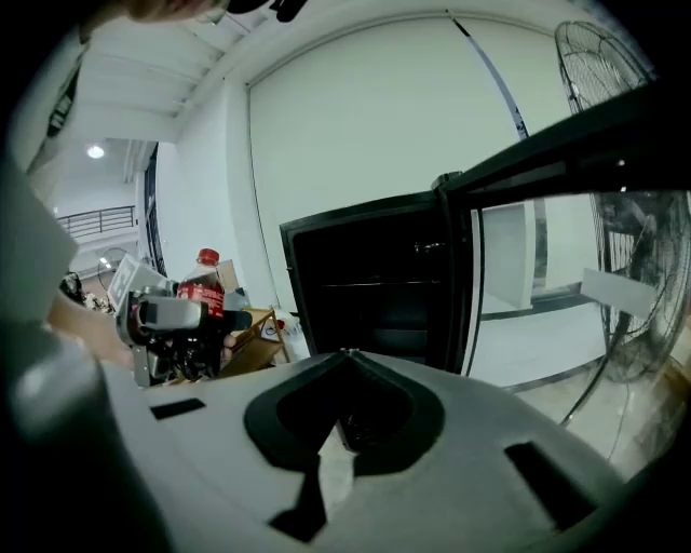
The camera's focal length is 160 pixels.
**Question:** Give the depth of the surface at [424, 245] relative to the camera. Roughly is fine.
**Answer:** 12 in.

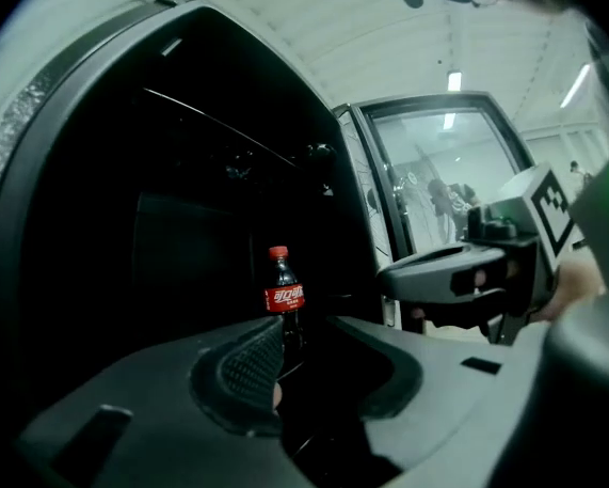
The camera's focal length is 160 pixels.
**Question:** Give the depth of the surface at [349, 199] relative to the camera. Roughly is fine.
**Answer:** 11 in.

